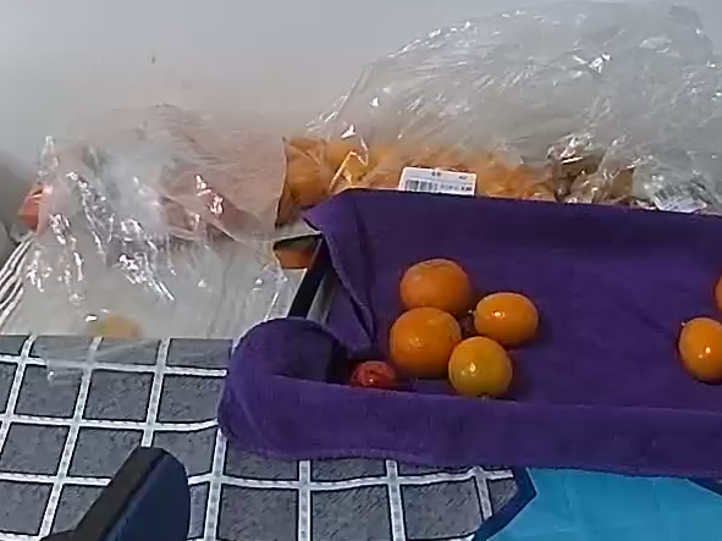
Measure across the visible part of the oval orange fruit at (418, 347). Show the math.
Physical size ≈ 3.9 cm
Endpoints: (406, 374), (437, 308)
Size in the image = √((437 - 406)² + (374 - 308)²) = 73 px
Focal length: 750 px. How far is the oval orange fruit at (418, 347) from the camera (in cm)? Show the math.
Depth = focal length × physical size / size in the image = 750 × 3.9 / 73 = 40.1 cm
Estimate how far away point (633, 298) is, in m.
0.473
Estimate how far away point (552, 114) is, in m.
0.583
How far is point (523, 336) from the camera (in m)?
0.421
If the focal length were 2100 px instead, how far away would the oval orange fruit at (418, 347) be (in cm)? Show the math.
Depth = focal length × physical size / size in the image = 2100 × 3.9 / 73 = 112.2 cm
